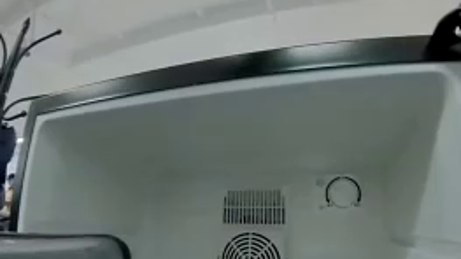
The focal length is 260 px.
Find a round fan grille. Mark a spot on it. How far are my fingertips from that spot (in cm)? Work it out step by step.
Where the fingertips would meet: pixel (209, 258), depth ≈ 10.7 cm
Round fan grille: pixel (255, 251), depth ≈ 33.4 cm
Ahead = object depth - fingertip depth = 33.4 - 10.7 = 22.7 cm
Right of the fingertips ≈ 4.5 cm
Down from the fingertips ≈ 10.2 cm
Distance = sqrt(ahead^2 + right^2 + down^2) = sqrt(22.7^2 + 4.5^2 + 10.2^2) = 25.3 cm
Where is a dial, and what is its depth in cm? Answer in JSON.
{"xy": [344, 193], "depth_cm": 32.0}
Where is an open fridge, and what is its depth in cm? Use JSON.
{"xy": [190, 147], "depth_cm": 29.4}
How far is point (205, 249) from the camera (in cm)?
35.8
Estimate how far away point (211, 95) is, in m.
0.192
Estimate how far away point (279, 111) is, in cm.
20.3
